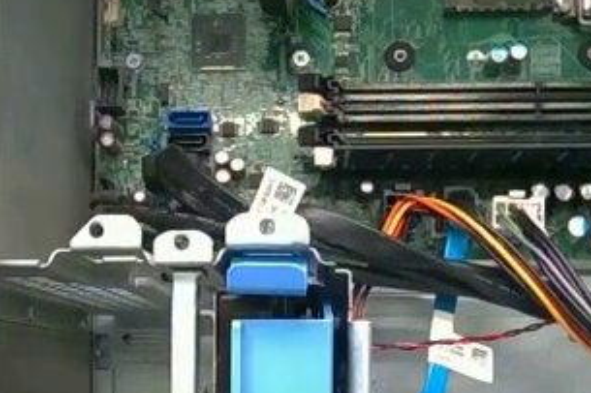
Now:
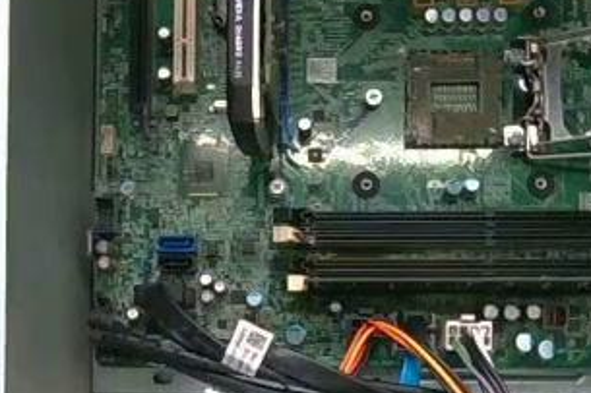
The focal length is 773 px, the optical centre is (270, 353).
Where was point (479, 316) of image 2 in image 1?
[529, 193]
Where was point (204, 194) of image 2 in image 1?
[219, 67]
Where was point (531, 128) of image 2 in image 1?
out of view
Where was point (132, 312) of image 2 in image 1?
[139, 195]
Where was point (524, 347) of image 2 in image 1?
[577, 232]
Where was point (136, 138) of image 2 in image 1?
[143, 6]
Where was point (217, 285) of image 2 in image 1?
[235, 164]
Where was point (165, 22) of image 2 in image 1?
out of view
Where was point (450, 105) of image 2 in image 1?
out of view
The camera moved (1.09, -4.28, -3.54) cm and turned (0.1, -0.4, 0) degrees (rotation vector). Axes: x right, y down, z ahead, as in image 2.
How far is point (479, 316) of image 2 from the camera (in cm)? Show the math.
Same point in image 1: (529, 193)
Lens distortion: small
Corrected for the turn = (529, 193) rotated by (-0.1, 0.4, 0) degrees = (535, 194)
Parallax in y = 194 − 316 = -122 px
Pixels from centre = 194 − 353 = -159 px
Depth = (focal length × move down − pixels from centre × move ahead) / parallax = (773 × (-4.28) − (-159) × (-3.54)) / (-122) = (-3308.44 − 562.86) / (-122) = -3871.3 / (-122) = 31.7 cm
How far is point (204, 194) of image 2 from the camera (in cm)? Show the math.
Same point in image 1: (219, 67)
Lens distortion: small
Corrected for the turn = (219, 67) rotated by (-0.1, 0.4, 0) degrees = (224, 69)
Parallax in y = 69 − 194 = -125 px
Pixels from centre = 69 − 353 = -284 px
Depth = (focal length × move down − pixels from centre × move ahead) / parallax = (773 × (-4.28) − (-284) × (-3.54)) / (-125) = (-3308.44 − 1005.36) / (-125) = -4313.8 / (-125) = 34.5 cm
